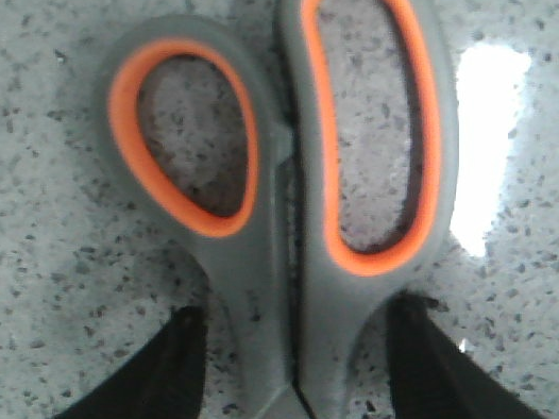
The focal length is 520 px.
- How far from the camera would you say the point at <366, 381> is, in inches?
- 5.0 inches or so.
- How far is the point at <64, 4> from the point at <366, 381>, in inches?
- Approximately 4.4 inches.
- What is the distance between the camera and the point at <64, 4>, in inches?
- 4.7 inches, roughly.
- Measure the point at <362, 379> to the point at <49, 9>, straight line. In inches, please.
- 4.4 inches or so.
